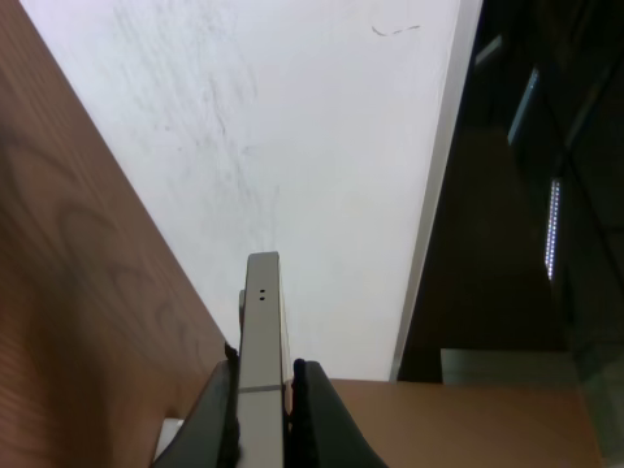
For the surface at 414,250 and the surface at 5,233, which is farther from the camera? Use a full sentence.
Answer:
Out of the surface at 414,250 and the surface at 5,233, the one further from the camera is the surface at 414,250.
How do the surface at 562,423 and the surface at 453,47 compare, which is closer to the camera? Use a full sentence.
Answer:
The surface at 562,423 and the surface at 453,47 differ in depth, and the closer of them is the surface at 453,47.
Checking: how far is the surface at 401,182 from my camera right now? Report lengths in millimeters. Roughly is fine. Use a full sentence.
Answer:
Looking through the camera, the surface at 401,182 is about 489 mm away.
